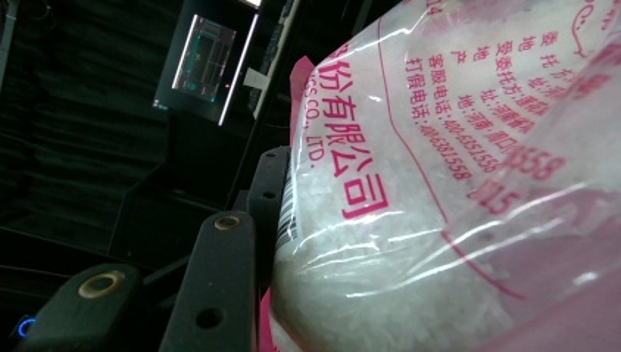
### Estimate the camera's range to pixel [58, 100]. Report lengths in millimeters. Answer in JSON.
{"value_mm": 2034}

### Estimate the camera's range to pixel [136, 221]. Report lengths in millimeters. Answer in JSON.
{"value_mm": 1603}

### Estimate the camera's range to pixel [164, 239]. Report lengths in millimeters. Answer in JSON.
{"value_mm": 1642}

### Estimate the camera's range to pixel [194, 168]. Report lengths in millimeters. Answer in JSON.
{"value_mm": 1811}

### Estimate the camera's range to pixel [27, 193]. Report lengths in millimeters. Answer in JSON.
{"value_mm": 2186}

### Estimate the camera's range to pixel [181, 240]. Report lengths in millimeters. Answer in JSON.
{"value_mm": 1655}

